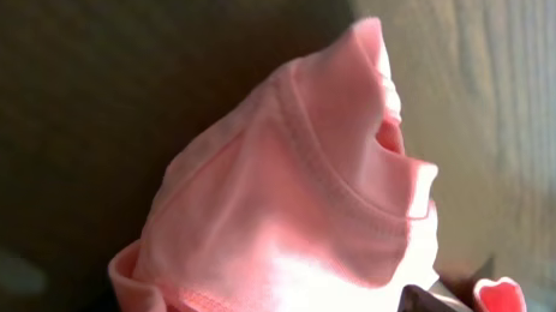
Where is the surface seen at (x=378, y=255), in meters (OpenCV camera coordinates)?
(0.024, 0.023, 0.093)

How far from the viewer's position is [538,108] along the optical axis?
243 millimetres

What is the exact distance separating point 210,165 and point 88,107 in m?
0.03

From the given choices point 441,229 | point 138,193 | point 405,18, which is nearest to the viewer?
point 138,193

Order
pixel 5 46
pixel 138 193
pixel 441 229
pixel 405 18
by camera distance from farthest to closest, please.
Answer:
pixel 441 229 > pixel 405 18 > pixel 138 193 > pixel 5 46

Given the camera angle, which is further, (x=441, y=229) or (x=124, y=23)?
(x=441, y=229)

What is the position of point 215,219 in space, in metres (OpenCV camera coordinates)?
(-0.013, 0.013, 0.082)

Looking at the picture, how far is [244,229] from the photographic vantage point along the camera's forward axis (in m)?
0.08

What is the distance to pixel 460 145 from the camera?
0.621 ft

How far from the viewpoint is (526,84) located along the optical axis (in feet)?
0.71

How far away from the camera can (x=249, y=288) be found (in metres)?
0.08

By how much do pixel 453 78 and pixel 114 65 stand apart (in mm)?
137

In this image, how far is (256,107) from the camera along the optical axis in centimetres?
8.9

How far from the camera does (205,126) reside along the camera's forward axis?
94 millimetres

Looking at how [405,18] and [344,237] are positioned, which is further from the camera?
[405,18]

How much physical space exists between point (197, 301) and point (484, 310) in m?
0.26

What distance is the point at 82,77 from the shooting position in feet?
0.24

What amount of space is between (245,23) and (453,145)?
13.0 centimetres

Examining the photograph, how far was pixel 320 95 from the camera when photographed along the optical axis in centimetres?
9.1

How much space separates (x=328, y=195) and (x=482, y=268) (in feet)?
0.78

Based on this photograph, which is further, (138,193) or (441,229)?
(441,229)

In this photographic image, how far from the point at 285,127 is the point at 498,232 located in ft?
0.80

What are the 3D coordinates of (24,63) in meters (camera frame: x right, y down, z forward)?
(-0.044, -0.016, 0.065)
